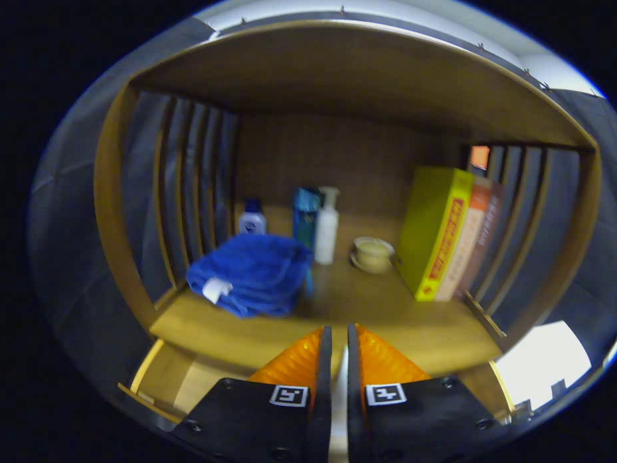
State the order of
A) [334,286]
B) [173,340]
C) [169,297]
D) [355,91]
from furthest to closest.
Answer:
[334,286]
[169,297]
[355,91]
[173,340]

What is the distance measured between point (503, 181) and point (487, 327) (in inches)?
12.39

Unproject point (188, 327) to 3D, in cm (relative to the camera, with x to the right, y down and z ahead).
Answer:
(-18.7, 15.7, 25.9)

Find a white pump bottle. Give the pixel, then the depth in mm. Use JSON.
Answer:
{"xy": [327, 227], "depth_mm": 475}

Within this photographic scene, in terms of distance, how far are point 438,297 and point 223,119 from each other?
605 mm

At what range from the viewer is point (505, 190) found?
266 mm

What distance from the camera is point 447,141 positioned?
41.0 cm

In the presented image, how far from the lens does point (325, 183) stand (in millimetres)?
492

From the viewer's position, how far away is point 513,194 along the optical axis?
254 mm

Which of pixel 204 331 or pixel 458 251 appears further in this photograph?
pixel 458 251

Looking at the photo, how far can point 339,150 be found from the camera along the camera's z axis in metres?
0.461

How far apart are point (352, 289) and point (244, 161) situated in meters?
0.415

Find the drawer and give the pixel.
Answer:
(166, 386)

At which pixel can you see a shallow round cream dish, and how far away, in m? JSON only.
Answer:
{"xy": [372, 254], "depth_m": 0.442}

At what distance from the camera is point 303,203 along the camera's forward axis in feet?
1.439

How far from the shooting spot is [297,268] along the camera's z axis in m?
0.359

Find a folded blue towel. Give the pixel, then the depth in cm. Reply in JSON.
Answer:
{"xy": [252, 274], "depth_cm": 32.2}

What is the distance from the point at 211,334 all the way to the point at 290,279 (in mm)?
160

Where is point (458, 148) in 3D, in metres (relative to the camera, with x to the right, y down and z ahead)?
(0.363, -0.250, 0.412)

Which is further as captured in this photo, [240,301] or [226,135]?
[226,135]

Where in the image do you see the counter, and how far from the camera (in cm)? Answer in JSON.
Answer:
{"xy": [441, 333], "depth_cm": 26.4}

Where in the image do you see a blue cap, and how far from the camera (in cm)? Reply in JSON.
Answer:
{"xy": [252, 206], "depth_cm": 49.4}

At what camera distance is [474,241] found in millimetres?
309
